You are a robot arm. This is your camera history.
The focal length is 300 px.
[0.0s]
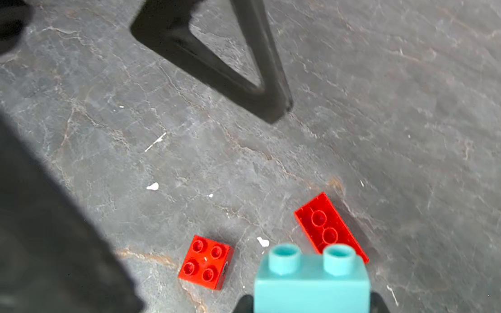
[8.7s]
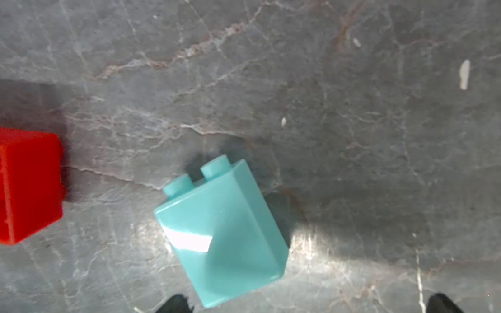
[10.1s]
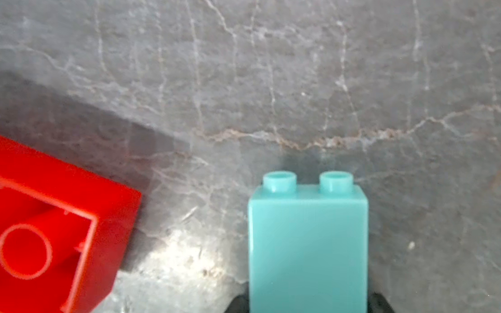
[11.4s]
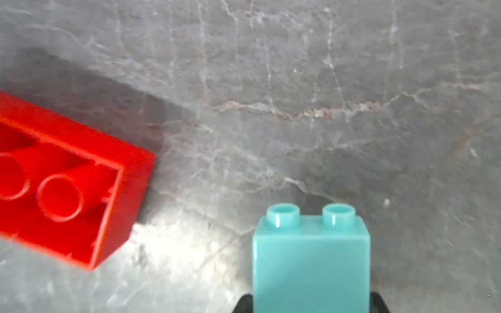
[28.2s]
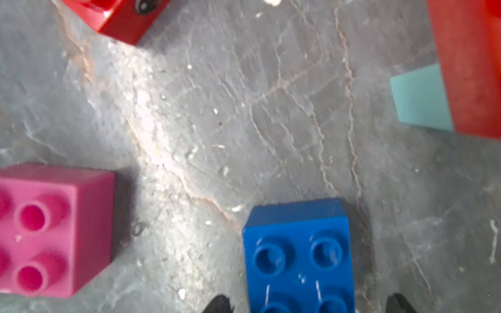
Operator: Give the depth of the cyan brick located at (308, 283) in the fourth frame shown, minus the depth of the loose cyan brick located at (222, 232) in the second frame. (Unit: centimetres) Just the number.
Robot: -2.6
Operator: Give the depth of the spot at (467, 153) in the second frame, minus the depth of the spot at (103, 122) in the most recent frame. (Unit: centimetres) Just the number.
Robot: -2.4
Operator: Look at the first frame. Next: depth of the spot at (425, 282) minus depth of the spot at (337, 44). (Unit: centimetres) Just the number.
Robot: -10.6
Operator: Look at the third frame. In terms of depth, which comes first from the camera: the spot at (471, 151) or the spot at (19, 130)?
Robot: spot at (471, 151)
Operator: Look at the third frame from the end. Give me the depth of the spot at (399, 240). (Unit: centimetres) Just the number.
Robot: 9.0
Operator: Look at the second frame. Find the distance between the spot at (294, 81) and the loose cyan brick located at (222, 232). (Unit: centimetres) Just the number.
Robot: 5.3
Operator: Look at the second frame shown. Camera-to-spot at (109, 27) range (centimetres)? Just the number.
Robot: 11.7
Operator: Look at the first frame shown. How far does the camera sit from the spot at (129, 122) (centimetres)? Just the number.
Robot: 34.6
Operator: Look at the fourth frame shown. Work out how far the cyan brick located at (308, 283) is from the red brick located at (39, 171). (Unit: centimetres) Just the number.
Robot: 8.7
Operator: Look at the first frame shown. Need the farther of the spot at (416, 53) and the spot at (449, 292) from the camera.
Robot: spot at (416, 53)
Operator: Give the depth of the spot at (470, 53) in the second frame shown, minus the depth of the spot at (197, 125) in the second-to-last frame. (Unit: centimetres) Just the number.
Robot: -2.9
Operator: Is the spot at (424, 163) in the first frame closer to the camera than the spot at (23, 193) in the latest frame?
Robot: no
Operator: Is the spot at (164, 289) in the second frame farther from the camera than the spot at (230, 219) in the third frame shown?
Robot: yes
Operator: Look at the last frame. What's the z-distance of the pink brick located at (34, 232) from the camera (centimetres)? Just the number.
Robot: 9.8
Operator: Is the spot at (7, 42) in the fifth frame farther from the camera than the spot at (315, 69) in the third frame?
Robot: yes
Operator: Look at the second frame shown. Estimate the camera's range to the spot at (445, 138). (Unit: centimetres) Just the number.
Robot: 9.3
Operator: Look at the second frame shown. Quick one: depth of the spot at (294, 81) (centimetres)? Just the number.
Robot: 10.3
